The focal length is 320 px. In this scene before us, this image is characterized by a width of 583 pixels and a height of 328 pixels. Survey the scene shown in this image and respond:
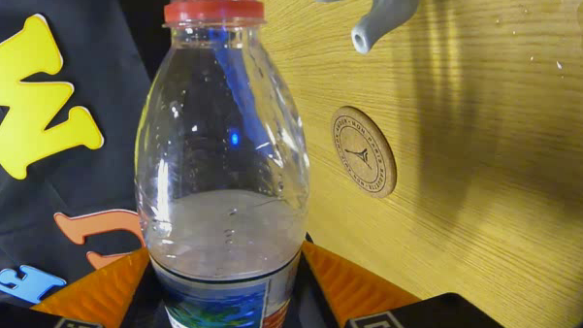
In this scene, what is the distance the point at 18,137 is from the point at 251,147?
28.45 inches

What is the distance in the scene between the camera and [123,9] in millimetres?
499

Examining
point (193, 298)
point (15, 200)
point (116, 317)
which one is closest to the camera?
point (116, 317)

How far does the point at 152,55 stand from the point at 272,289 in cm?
61.6

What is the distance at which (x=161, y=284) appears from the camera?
0.362 ft

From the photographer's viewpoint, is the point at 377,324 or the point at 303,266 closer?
the point at 377,324

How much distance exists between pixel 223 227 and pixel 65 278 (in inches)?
37.85

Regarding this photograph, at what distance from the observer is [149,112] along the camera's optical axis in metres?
0.09

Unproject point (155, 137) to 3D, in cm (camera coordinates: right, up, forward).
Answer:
(-4.1, 0.9, 8.8)

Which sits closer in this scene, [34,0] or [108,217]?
[34,0]

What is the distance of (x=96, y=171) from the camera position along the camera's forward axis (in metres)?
0.62

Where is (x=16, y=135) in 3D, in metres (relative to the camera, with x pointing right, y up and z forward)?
(-0.613, 0.048, 0.493)

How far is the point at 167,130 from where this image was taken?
86 mm

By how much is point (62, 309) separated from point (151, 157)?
0.07 m

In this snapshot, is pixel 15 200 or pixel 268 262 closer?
pixel 268 262

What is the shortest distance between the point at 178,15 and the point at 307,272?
0.386 feet

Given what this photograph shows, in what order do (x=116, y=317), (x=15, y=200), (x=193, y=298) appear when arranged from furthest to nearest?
(x=15, y=200)
(x=193, y=298)
(x=116, y=317)

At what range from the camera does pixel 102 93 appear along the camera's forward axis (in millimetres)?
548

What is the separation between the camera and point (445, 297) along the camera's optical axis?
0.09 metres

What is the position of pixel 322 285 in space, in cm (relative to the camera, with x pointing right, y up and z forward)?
(1.4, -5.3, 11.0)

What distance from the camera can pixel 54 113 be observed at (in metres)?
0.52

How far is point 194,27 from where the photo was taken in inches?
3.10

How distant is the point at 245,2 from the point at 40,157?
0.72 metres
